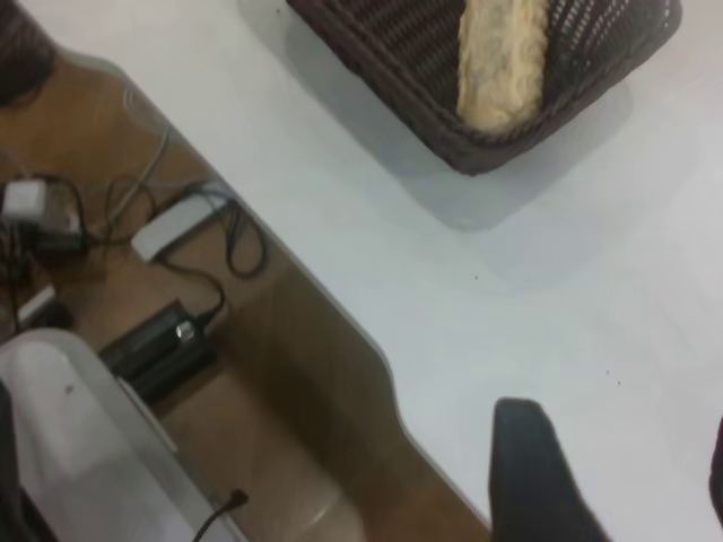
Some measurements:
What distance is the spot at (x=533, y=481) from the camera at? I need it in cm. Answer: about 9.5 cm
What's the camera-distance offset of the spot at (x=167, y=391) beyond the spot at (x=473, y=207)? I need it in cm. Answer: about 81.7 cm
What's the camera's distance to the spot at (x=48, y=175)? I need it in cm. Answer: about 149.3 cm
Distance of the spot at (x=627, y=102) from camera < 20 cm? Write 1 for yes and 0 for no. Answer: 0
